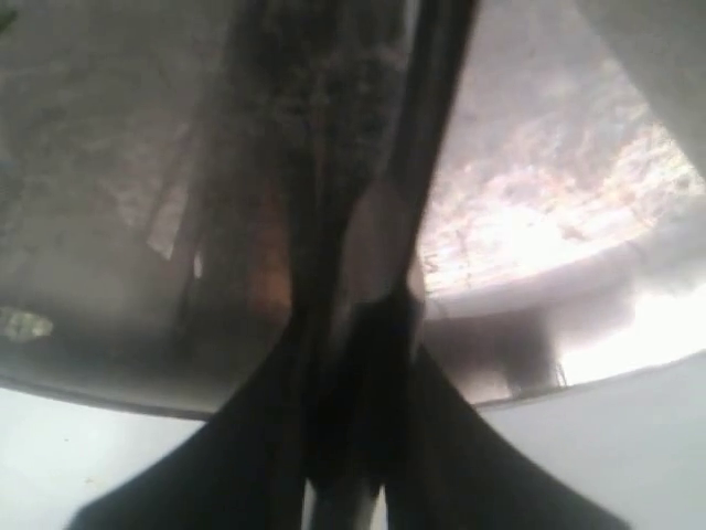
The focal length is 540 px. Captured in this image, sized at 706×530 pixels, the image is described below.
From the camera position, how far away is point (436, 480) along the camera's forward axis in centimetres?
6.4

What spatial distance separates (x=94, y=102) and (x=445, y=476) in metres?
0.08

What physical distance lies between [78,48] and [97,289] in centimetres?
5.1

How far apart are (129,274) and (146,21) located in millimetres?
52

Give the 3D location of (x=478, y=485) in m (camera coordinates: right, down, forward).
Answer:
(0.014, 0.027, 0.062)

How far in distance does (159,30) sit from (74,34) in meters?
0.01

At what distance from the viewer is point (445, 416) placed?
75 millimetres

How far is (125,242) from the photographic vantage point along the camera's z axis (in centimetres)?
10.6

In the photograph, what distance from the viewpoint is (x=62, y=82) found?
85 mm

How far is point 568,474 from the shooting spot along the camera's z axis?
0.557ft

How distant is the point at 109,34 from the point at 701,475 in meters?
0.20

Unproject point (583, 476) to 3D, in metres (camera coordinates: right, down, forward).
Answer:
(0.072, 0.073, 0.170)

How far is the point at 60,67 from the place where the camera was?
3.30 inches

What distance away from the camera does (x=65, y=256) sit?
0.352 ft

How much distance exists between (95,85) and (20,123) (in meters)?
0.01

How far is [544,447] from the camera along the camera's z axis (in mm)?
160

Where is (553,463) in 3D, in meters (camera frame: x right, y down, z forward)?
(0.061, 0.066, 0.165)

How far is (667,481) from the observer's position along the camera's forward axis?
17.5 centimetres
